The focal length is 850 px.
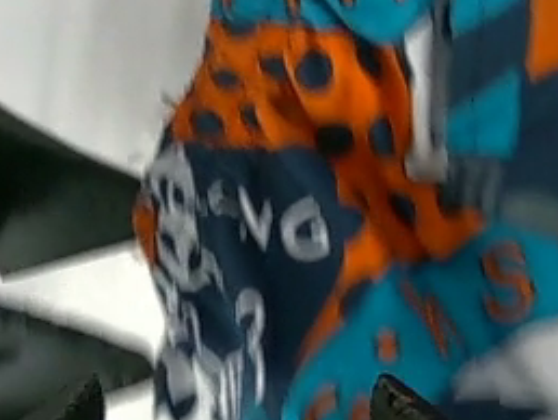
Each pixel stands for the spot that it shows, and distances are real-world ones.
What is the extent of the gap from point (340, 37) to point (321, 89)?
0.047 ft

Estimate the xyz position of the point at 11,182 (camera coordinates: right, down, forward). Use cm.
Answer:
(-9.0, -0.9, 27.8)

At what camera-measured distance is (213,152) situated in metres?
0.238

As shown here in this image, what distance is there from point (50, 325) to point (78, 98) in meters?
0.210

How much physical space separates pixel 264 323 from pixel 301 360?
0.54 inches

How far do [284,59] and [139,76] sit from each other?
14.2 centimetres

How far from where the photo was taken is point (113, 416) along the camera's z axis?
0.417m

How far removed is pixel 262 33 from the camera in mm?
238

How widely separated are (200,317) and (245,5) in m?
0.088

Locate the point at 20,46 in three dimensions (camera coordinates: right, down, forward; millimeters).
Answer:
(-137, -86, 444)

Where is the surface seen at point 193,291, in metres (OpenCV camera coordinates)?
(-0.024, 0.023, 0.233)

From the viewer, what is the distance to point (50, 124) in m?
0.429

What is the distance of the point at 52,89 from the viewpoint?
0.423m

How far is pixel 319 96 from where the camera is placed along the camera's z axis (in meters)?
0.232

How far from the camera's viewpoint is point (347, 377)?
0.674 ft

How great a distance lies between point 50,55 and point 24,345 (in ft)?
0.799

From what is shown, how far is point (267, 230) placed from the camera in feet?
0.742

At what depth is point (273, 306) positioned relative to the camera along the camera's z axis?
0.219 metres
